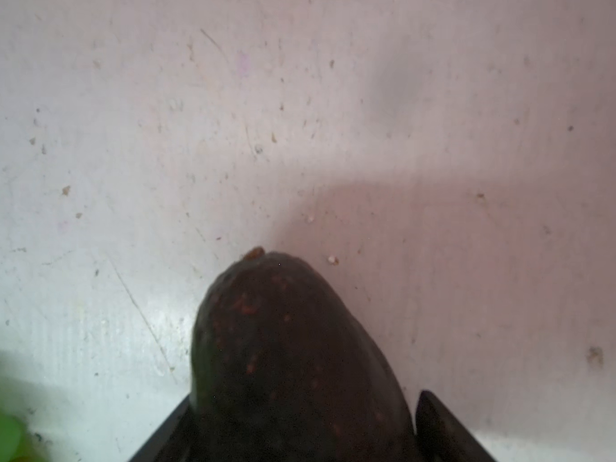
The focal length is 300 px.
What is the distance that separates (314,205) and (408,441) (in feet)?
0.220

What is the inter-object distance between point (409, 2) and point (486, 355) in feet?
0.362

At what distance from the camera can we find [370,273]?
0.341 feet

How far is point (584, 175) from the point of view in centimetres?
9.3

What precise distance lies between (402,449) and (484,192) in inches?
2.91

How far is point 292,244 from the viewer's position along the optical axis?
0.104 meters

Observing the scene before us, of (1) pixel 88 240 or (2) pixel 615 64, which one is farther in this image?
(1) pixel 88 240

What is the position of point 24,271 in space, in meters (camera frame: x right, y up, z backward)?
(-0.107, -0.014, -0.114)

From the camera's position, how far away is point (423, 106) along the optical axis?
0.096m

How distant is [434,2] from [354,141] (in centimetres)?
4.5

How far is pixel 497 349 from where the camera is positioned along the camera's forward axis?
10.3 centimetres

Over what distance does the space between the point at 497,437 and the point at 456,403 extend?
0.019 metres

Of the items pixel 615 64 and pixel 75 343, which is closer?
pixel 615 64

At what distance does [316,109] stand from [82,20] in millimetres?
82

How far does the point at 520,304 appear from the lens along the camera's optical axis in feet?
0.329

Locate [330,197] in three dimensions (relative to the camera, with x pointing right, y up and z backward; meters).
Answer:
(0.007, 0.010, -0.101)

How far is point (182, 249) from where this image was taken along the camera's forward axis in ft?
0.353

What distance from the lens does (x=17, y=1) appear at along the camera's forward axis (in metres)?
0.102

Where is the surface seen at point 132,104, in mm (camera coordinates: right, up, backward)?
(-59, 40, -103)

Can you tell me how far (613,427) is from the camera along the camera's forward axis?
0.335 ft
